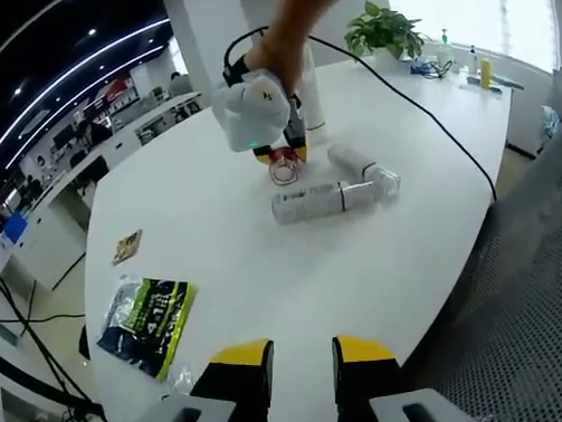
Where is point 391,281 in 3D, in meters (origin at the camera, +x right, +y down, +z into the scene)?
(0.099, 0.063, 0.188)

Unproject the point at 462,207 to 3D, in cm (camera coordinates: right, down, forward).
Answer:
(21.6, -1.0, 22.3)

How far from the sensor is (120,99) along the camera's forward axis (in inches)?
171.49

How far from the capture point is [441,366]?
118 mm

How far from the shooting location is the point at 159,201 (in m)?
0.43

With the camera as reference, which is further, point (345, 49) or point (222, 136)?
point (345, 49)

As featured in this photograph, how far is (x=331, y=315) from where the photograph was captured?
182 millimetres

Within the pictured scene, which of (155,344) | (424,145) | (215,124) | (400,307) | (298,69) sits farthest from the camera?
(215,124)

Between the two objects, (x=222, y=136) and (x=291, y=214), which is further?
(x=222, y=136)

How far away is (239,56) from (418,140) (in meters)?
2.84

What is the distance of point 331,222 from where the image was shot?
263 mm

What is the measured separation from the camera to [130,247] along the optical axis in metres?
0.35

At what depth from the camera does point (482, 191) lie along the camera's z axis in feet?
0.76

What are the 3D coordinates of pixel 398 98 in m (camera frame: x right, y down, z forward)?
(0.317, -0.322, 0.547)

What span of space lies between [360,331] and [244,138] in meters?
0.21

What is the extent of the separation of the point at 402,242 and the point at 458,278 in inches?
2.75

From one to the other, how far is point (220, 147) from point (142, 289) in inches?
14.93

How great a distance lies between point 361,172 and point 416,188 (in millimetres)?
76

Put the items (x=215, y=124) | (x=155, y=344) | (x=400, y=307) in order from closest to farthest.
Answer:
(x=400, y=307) < (x=155, y=344) < (x=215, y=124)

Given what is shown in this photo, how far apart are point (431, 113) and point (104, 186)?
105.5 centimetres

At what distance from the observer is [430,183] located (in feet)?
0.88

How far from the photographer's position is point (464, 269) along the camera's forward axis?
6.80 inches

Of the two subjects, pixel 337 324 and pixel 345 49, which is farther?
pixel 345 49
